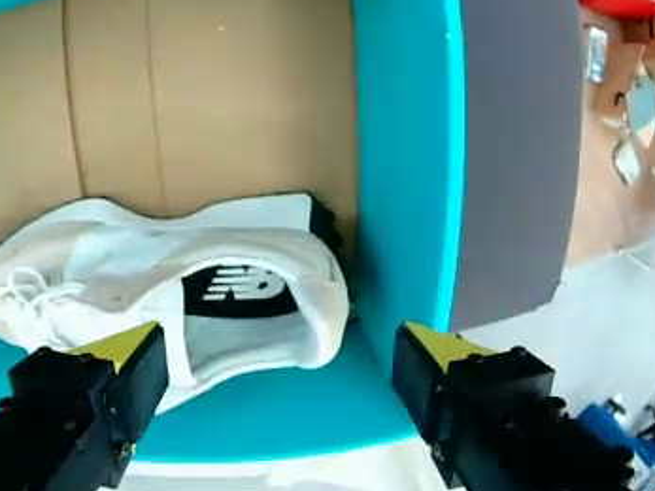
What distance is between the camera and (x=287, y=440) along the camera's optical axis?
0.733 feet

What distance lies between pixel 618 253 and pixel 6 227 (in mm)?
2078

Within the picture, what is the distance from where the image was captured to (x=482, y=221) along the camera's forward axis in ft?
1.123

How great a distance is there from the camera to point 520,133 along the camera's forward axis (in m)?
0.316

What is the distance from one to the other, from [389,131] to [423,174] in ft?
0.155

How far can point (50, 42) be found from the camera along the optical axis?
0.680 feet

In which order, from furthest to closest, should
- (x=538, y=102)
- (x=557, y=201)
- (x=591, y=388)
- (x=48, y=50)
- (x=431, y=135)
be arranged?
(x=591, y=388) > (x=557, y=201) > (x=538, y=102) > (x=48, y=50) > (x=431, y=135)

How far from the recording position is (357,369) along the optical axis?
0.287 meters

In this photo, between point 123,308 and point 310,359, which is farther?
point 310,359

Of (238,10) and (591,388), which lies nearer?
(238,10)

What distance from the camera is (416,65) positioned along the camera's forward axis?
6.74 inches

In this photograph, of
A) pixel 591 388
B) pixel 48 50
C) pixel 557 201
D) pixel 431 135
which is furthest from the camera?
pixel 591 388

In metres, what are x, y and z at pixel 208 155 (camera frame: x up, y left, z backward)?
(0.062, 0.083, -0.267)

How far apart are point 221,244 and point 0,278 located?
0.169 metres

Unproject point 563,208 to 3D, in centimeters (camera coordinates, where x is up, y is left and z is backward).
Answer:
(2.7, -24.4, -36.1)

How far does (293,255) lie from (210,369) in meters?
0.083

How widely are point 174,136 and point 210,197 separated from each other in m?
0.051

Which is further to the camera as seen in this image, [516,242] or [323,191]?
[516,242]

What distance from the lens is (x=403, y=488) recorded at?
89.9 cm

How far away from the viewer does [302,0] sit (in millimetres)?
236

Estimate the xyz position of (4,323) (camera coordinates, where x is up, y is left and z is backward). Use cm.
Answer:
(-6.9, 22.6, -21.5)

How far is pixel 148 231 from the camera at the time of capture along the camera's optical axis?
0.235m

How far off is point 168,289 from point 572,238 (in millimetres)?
1626
